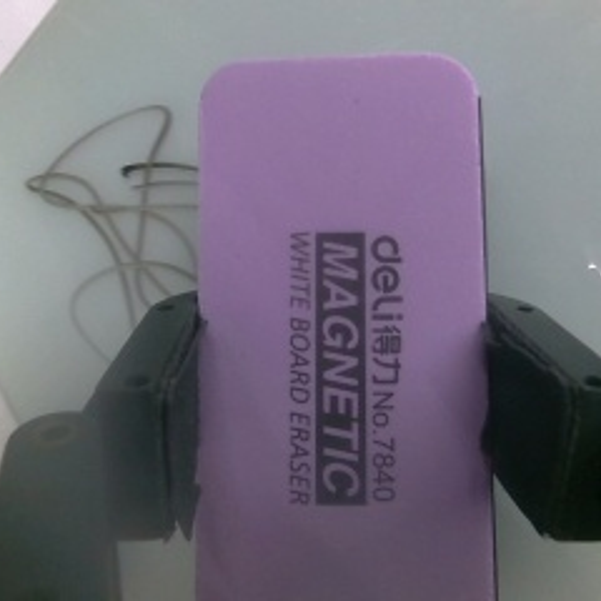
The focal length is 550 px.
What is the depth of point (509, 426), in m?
0.075
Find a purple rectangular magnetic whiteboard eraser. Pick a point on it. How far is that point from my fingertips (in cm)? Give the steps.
Where the fingertips would meet: at (332, 331), depth ≈ 11.2 cm
Purple rectangular magnetic whiteboard eraser: at (346, 514), depth ≈ 7.7 cm
Forward = object depth − fingertip depth = 7.7 − 11.2 = -3.5 cm
Right of the fingertips ≈ -0.1 cm
Down from the fingertips ≈ 2.4 cm
Distance = √(forward² + right² + down²) = √((-3.5)² + (-0.1)² + 2.4²) = 4.2 cm
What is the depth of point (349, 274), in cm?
8.0
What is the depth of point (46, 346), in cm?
15.9
